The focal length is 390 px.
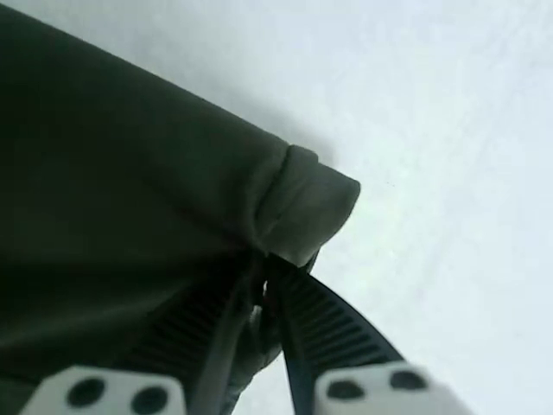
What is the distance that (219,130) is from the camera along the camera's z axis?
12.3cm

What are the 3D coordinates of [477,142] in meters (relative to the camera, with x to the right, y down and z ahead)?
(0.072, -0.021, 0.138)

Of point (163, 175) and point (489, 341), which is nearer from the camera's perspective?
point (163, 175)

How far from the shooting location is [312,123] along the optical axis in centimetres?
13.0

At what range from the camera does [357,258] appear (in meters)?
0.146

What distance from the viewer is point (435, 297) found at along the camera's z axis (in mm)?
151

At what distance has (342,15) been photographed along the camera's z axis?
12.3 cm

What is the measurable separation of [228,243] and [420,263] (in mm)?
73

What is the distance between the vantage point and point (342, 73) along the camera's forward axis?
12.7 cm

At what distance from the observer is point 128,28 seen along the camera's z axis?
0.388 feet

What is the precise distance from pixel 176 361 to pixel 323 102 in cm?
8.9

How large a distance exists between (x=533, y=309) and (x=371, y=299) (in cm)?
6.8

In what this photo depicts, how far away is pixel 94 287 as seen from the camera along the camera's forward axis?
12.9 centimetres

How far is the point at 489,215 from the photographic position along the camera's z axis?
14.5 cm

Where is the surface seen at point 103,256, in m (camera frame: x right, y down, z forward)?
(-0.054, 0.018, 0.127)

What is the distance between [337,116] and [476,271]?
0.267 ft

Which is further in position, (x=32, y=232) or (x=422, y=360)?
(x=422, y=360)

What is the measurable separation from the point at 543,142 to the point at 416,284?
0.068m

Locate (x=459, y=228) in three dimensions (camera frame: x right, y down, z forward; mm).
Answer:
(69, 10, 145)

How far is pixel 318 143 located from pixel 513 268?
9.2cm
